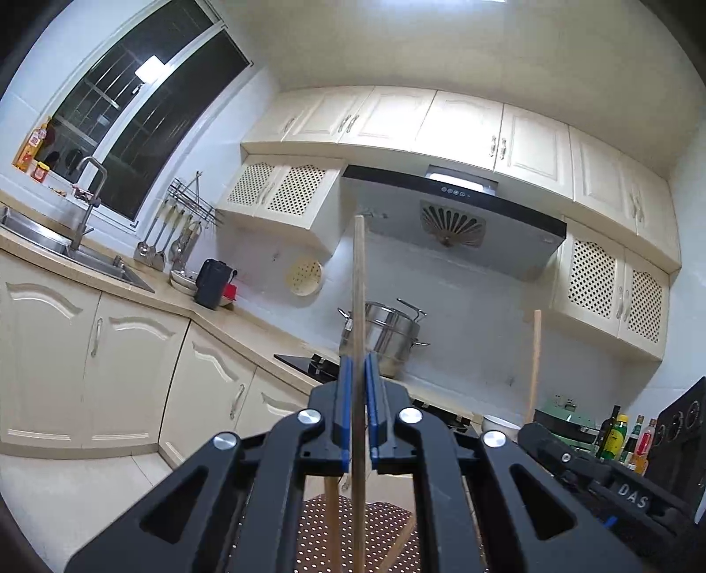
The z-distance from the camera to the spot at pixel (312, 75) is 132.6 cm.
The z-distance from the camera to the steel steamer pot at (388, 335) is 95.5 cm.
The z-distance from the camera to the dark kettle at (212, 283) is 117.9 cm.
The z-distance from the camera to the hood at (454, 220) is 103.3 cm.
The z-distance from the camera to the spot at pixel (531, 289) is 114.4 cm.
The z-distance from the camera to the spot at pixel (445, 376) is 117.8 cm.
